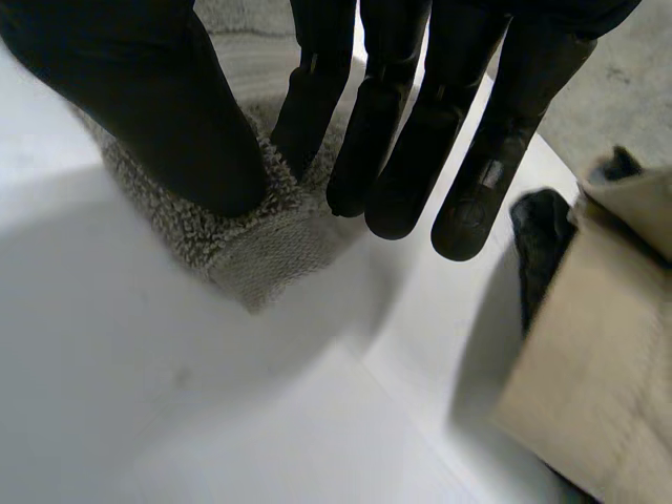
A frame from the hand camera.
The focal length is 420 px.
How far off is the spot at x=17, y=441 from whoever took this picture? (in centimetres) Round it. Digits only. 8
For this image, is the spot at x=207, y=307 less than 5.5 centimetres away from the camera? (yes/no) no
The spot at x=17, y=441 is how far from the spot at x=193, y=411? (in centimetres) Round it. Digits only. 3
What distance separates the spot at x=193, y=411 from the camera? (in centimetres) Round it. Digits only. 10
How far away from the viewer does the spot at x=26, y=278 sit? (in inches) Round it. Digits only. 4
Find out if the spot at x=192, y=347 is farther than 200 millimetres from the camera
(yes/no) no
